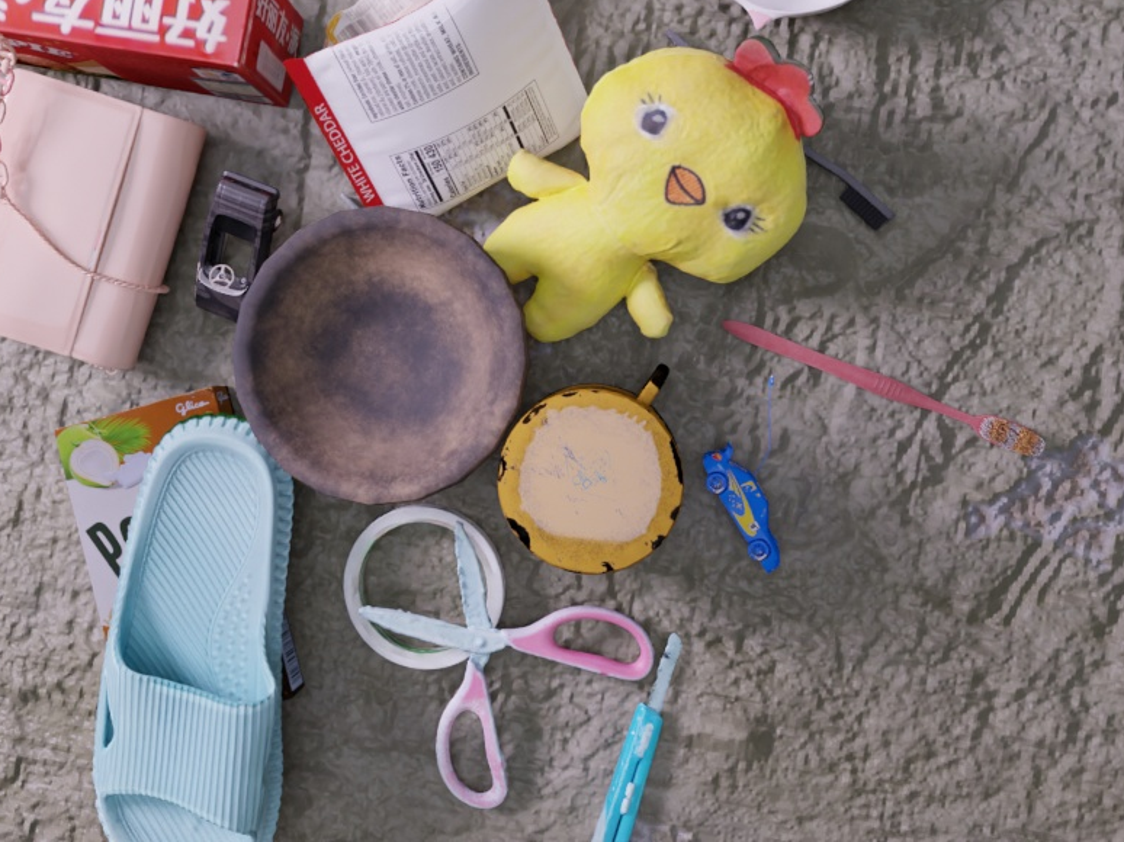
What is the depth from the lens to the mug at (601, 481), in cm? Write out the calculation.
Opposite edges: (589, 384), (589, 574)
Physical size parallel to the image plane ≈ 10.3 cm
Apparent size = 574 - 384 = 190 px
Focal length ≈ 1330 px
Depth = focal length * physical size / apparent size = 1330 * 10.3 / 190 = 72.1 cm
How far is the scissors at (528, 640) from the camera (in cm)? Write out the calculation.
Opposite edges: (348, 559), (652, 664)
Physical size parallel to the image plane ≈ 18.3 cm
Apparent size = sqrt((652 - 348)^2 + (664 - 559)^2) = 322 px
Depth = focal length * physical size / apparent size = 1330 * 18.3 / 322 = 75.6 cm
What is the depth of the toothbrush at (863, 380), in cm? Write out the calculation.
Opposite edges: (725, 329), (1043, 449)
Physical size parallel to the image plane ≈ 19.1 cm
Apparent size = sqrt((1043 - 725)^2 + (449 - 329)^2) = 340 px
Depth = focal length * physical size / apparent size = 1330 * 19.1 / 340 = 74.7 cm
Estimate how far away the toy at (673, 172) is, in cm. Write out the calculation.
Opposite edges: (509, 282), (802, 69)
Physical size parallel to the image plane ≈ 20.0 cm
Apparent size = sqrt((802 - 509)^2 + (282 - 69)^2) = 362 px
Depth = focal length * physical size / apparent size = 1330 * 20.0 / 362 = 73.5 cm
